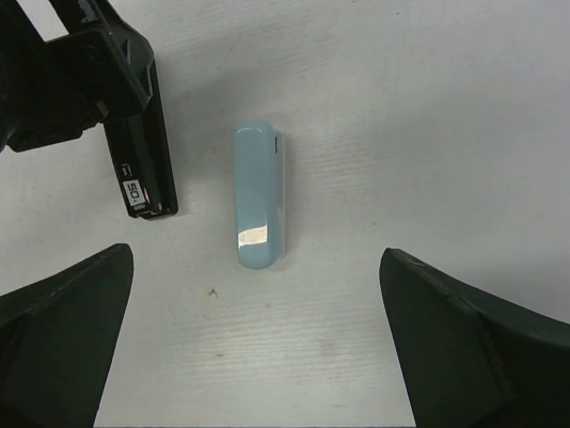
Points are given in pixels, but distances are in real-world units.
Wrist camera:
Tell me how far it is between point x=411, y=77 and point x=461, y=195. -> 9.3 cm.
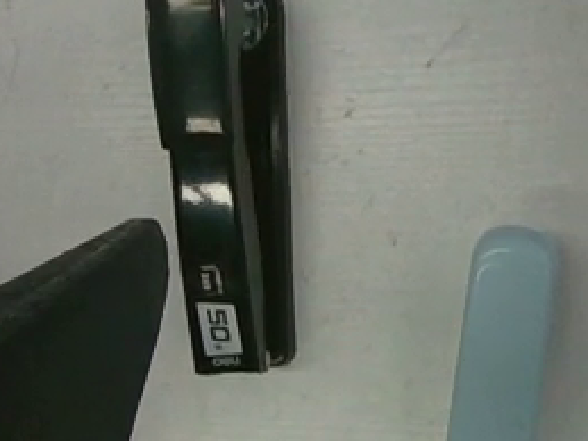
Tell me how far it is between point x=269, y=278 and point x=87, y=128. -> 9.9 cm.
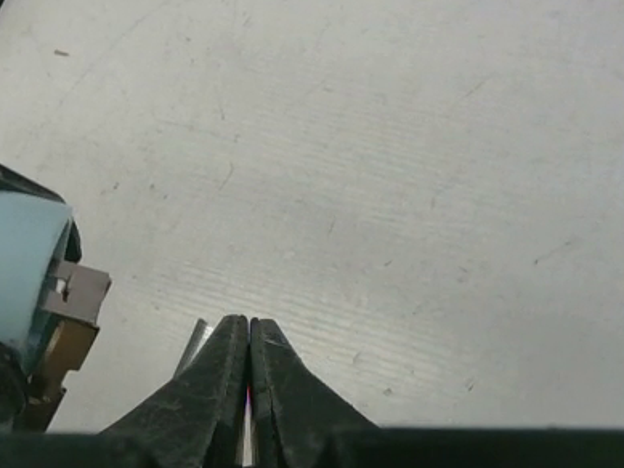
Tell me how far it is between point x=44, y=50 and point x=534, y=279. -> 33.8 cm.
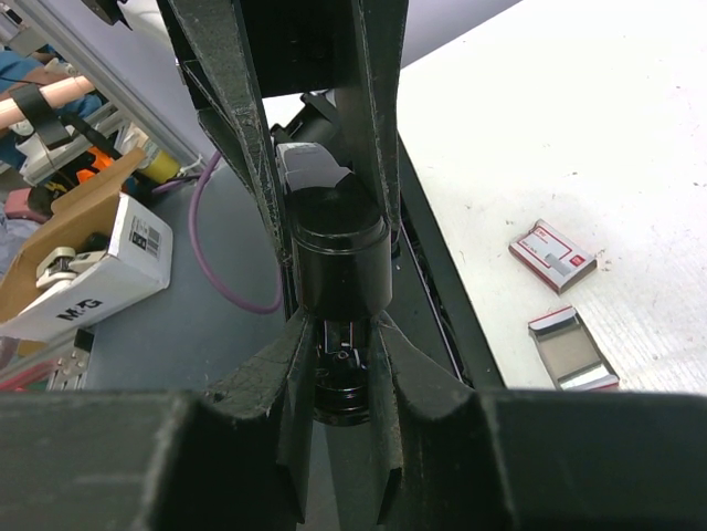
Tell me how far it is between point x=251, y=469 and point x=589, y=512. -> 3.8 cm.
